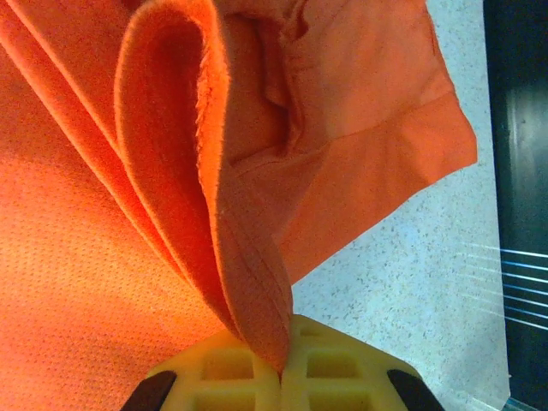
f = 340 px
<question>How far away does the spot at pixel (245, 239) sit from the point where this was shot (centimetres)? Just the number.</question>
<answer>7.5</answer>
<question>How far away does the spot at pixel (282, 113) sit from the point where this was shot (centimetres)? Just the number.</question>
<answer>18.8</answer>
<question>How far away does the spot at pixel (312, 266) sit from the point where this was shot (centimetres)? Just the number.</question>
<answer>21.3</answer>
<question>How far away does the spot at pixel (521, 131) sit from the point where this was shot (centimetres)? Just the number.</question>
<answer>37.9</answer>
<question>How far away does the spot at pixel (437, 151) sit from the point where this was shot (centimetres)? Just the number.</question>
<answer>27.8</answer>
